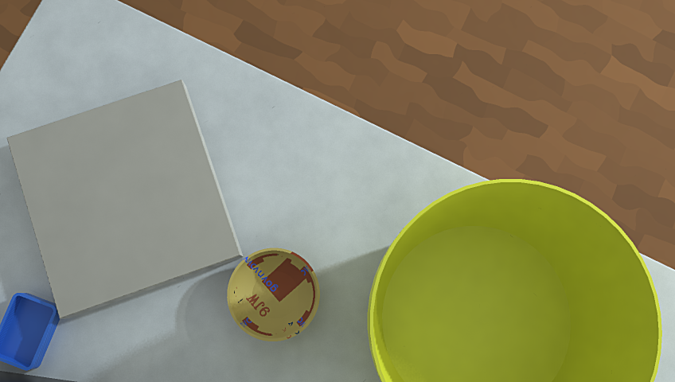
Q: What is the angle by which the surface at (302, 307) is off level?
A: about 36 degrees
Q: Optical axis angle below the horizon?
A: about 81 degrees
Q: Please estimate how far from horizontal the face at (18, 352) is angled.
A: about 0 degrees
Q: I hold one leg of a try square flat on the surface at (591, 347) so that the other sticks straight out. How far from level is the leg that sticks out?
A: about 12 degrees
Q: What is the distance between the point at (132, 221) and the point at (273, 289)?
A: about 17 centimetres
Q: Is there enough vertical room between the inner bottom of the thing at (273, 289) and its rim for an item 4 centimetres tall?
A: no
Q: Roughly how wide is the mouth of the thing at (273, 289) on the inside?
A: about 9 centimetres
